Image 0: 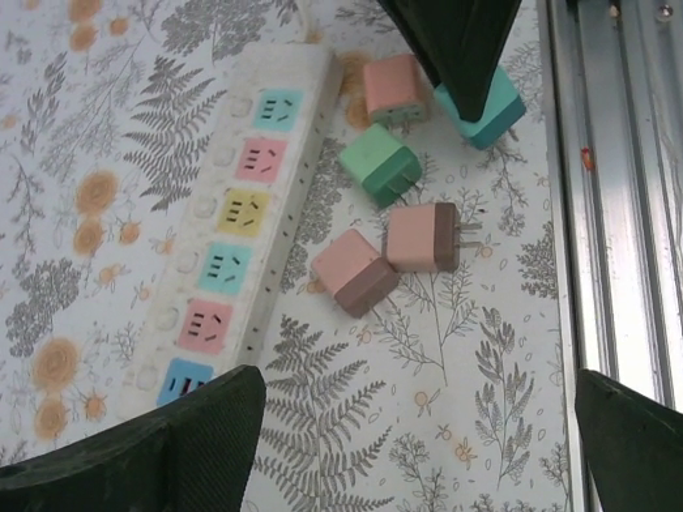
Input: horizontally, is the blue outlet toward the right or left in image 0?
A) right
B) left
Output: B
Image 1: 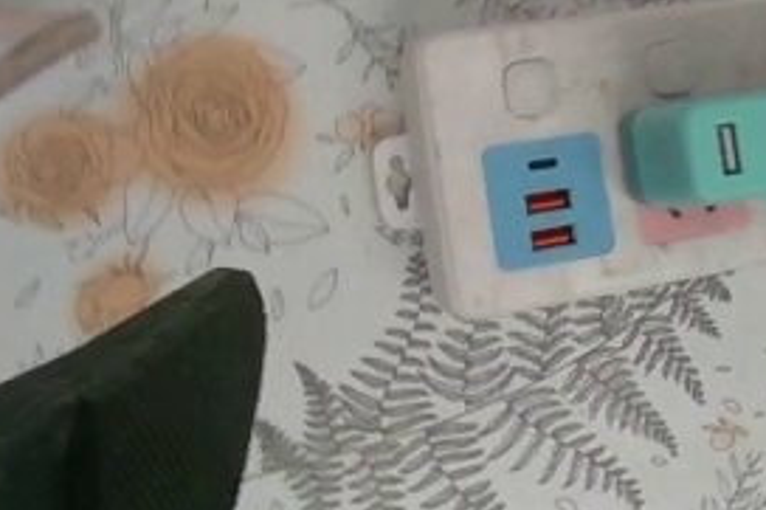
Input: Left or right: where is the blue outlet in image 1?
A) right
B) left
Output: A
